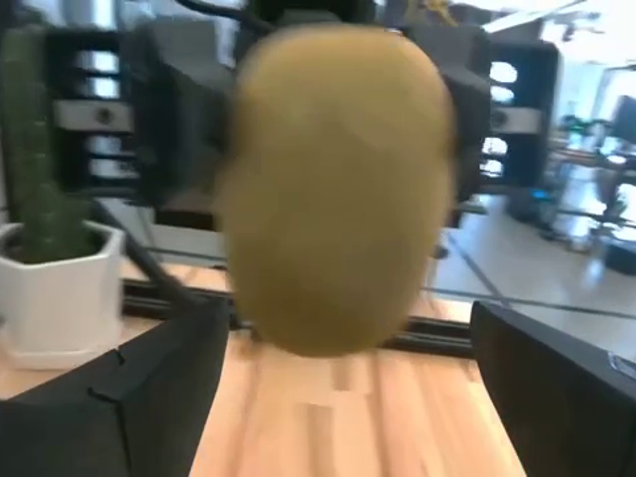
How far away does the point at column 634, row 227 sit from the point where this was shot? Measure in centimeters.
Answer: Somewhere near 444.7 cm.
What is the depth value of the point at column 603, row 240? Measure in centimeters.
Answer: That's 405.2 cm.
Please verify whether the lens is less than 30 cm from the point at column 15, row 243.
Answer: no
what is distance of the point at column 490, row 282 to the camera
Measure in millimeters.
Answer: 3208 mm.
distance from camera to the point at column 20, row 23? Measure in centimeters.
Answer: 40.8 cm.
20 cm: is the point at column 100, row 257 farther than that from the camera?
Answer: yes
